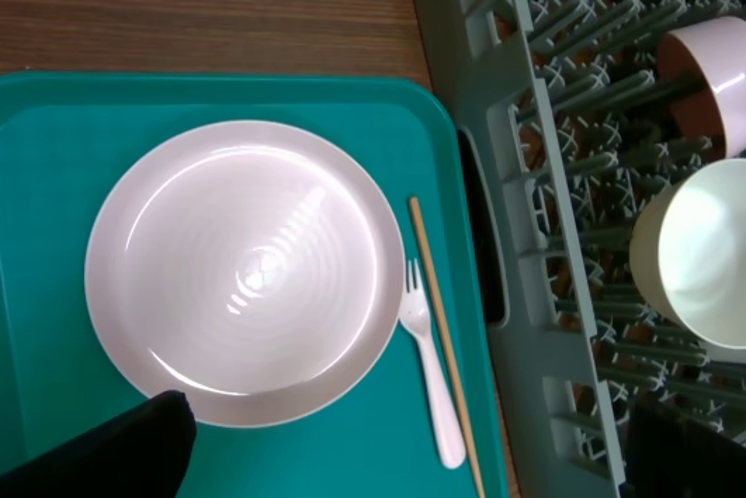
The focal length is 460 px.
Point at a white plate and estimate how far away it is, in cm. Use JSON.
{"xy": [246, 252], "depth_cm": 29.0}
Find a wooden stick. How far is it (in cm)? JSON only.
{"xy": [415, 201], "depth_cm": 33.7}
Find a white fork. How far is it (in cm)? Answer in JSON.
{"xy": [415, 304], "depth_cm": 33.1}
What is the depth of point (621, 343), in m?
0.39
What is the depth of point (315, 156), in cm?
30.2
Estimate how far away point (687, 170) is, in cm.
43.5
